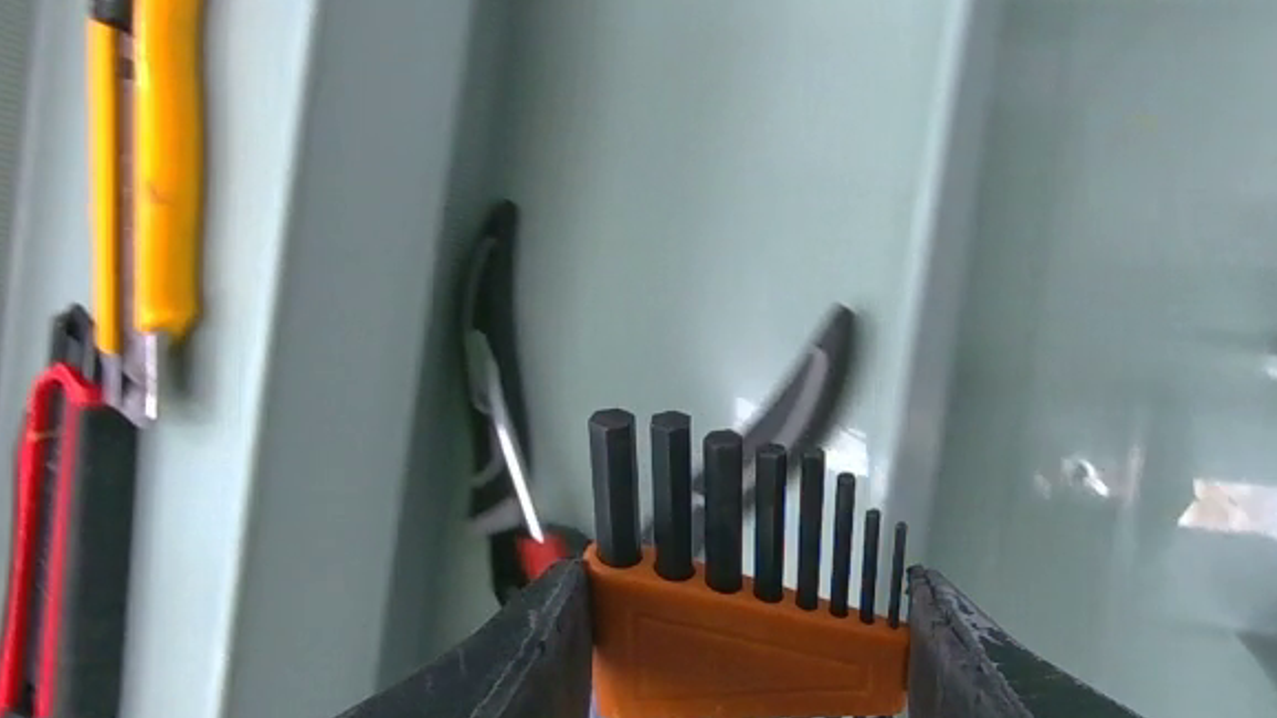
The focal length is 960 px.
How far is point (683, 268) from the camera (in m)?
0.278
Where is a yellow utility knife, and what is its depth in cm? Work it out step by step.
Position in the image: (135, 188)
Opposite edges: (91, 149), (202, 154)
Span in pixels = √((202 − 91)² + (154 − 149)²) = 111 px
Physical span ≈ 2.9 cm
Depth = focal length × physical span ÷ span in pixels = 960 × 2.9 ÷ 111 = 25.1 cm
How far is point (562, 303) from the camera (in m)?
0.293
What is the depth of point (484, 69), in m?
0.292
